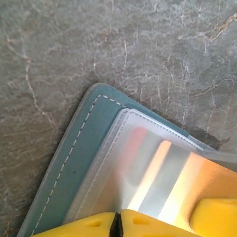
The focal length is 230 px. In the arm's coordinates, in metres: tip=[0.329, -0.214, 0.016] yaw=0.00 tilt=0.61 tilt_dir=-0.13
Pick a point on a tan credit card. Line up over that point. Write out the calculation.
Tan credit card: at (215, 182)
Where the gripper would land: (104, 208)
Gap right in the image: about 0.054 m
Gap up in the image: about -0.002 m
Image right, in the arm's axes = (cos(yaw), sin(yaw)) = (cos(0.00), sin(0.00)) = (1.000, 0.000)
Image up, in the arm's axes = (-sin(yaw), cos(yaw)) = (0.000, 1.000)
Move = gap right * image right + gap up * image up = 0.054 * (1.000, 0.000) + (-0.002) * (0.000, 1.000) = (0.054, -0.002) m
New position = tip + move = (0.329, -0.214) + (0.054, -0.002) = (0.383, -0.216) m
Length of the move = sqrt(0.054^2 + (-0.002)^2) = 0.054 m
Lined up already (within 0.02 m)? 0.054 >= 0.02, so no
